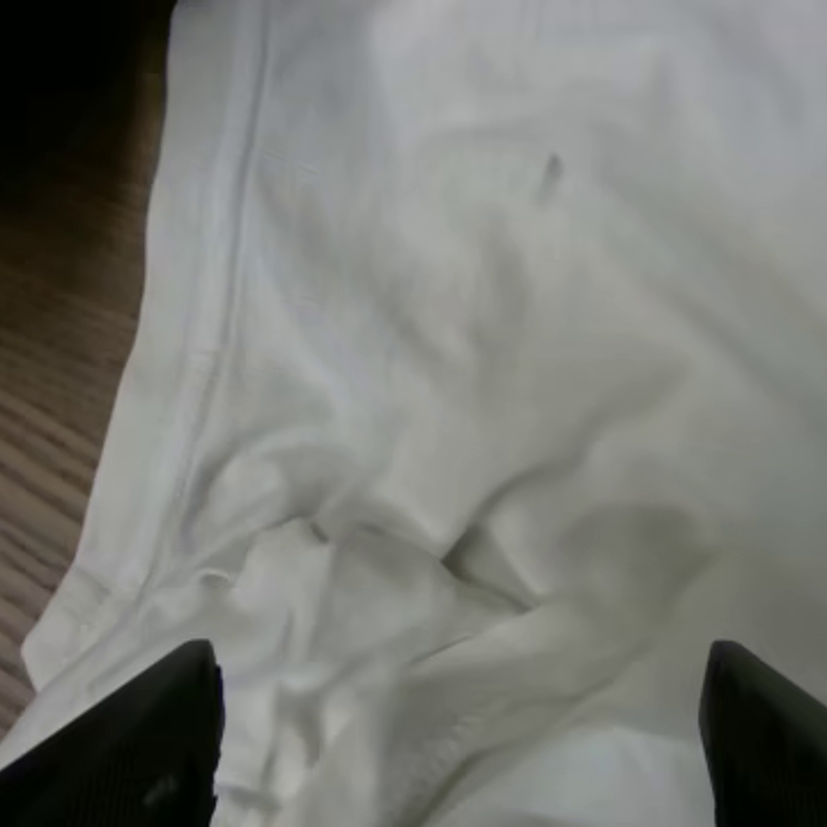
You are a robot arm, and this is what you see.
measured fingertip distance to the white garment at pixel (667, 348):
0.091m
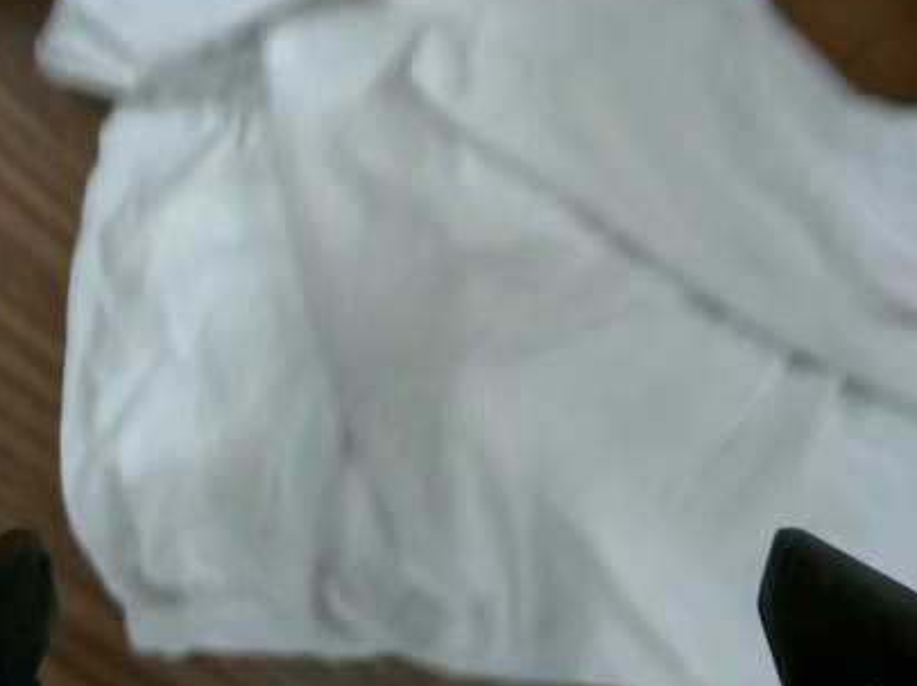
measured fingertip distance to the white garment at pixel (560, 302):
0.139m
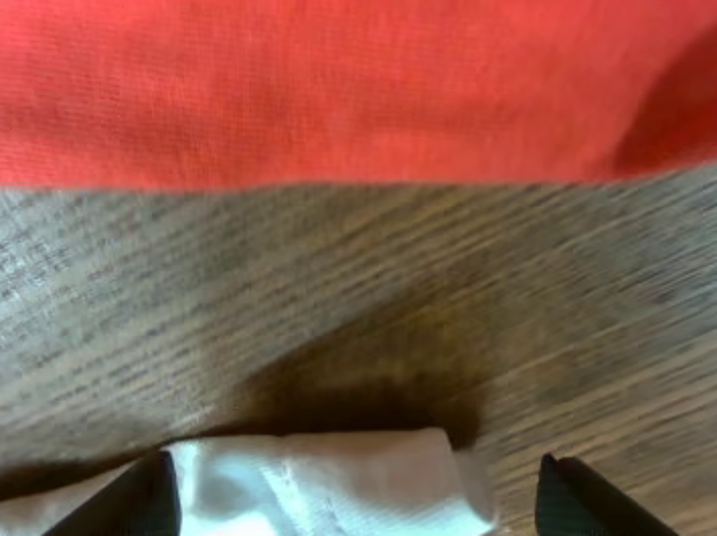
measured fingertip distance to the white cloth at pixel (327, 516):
0.016m
